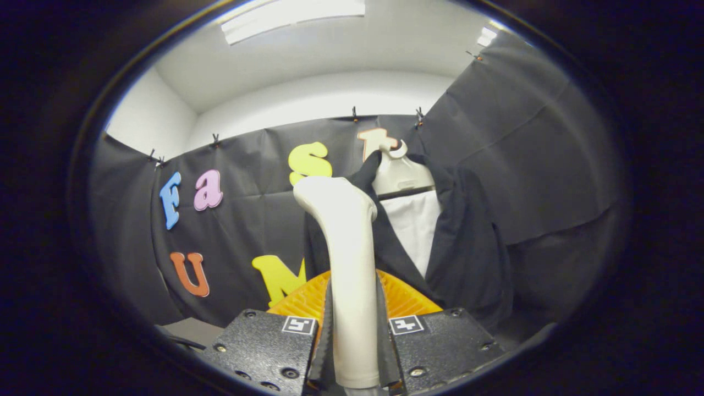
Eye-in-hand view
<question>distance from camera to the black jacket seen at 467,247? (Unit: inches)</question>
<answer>11.2 in or so.</answer>
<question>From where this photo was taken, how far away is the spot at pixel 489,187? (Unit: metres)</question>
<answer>Around 0.491 m.</answer>
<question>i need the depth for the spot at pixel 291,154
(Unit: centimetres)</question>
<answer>The camera is 73.5 cm from the spot at pixel 291,154.</answer>
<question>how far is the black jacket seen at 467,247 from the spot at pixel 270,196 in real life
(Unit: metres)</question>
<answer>They're about 0.713 m apart.</answer>
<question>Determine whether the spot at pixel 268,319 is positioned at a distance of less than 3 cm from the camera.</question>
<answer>no</answer>
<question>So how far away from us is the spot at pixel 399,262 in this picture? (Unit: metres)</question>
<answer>About 0.270 m from the camera.</answer>
